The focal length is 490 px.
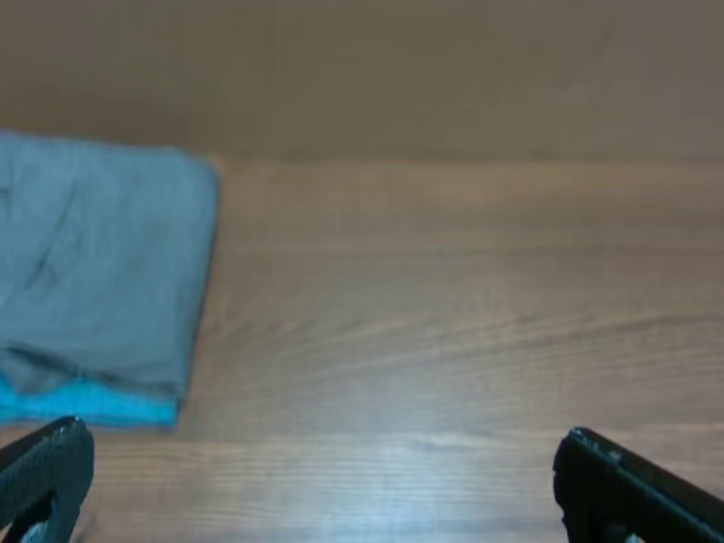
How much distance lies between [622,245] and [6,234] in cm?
65.8

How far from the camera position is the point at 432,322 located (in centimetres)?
51.6

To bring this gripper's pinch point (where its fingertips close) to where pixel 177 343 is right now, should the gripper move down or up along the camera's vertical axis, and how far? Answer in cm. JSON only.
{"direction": "down", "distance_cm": 2.8}

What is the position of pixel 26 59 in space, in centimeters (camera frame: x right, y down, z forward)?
(-36.1, -22.8, 49.9)

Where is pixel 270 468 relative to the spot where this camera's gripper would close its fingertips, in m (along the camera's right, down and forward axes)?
(-0.070, 0.133, 0.315)

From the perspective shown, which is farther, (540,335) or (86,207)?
(540,335)

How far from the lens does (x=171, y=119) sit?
1.902 ft

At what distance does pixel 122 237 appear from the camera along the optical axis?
44.3 cm

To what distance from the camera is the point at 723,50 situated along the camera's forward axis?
585mm

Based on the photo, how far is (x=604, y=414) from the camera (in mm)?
476

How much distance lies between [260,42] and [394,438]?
0.421m

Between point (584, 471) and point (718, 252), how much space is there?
663mm

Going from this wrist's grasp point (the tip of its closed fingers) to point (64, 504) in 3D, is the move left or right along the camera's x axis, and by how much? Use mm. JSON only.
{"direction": "left", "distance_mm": 45}

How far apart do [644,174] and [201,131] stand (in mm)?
597

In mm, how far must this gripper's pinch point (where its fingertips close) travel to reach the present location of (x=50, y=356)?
368

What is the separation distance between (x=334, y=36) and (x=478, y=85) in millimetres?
183

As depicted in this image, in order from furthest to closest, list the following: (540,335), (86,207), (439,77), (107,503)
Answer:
(439,77), (540,335), (86,207), (107,503)

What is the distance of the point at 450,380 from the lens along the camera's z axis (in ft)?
1.569

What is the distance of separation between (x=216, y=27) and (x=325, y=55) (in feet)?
0.384

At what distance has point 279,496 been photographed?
0.397m

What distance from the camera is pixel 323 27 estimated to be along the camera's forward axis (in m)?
0.509

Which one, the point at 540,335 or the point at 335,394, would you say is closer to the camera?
the point at 335,394

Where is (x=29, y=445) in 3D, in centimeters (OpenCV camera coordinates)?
(-5.3, 2.8, 7.4)

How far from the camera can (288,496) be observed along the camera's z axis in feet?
1.307

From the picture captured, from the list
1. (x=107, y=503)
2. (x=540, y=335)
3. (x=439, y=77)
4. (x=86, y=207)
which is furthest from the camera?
(x=439, y=77)

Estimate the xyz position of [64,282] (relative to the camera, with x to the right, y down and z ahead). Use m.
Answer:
(-0.254, 0.010, 0.399)

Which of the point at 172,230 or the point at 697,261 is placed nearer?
the point at 172,230
